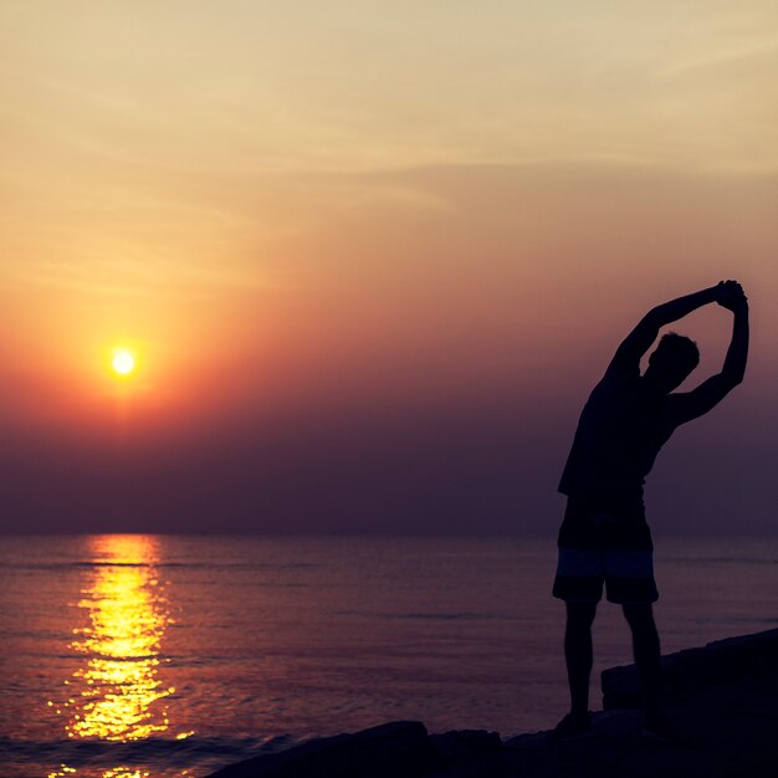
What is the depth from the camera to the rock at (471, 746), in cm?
610.9
